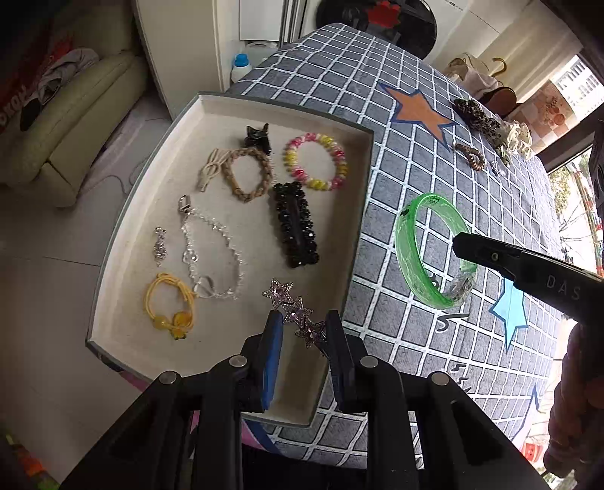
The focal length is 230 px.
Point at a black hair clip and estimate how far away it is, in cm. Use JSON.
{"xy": [292, 206], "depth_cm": 21.8}
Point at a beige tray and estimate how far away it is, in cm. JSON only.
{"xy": [122, 332], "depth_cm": 17.6}
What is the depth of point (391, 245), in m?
0.23
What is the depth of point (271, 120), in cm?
23.9
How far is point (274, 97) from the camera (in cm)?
26.1
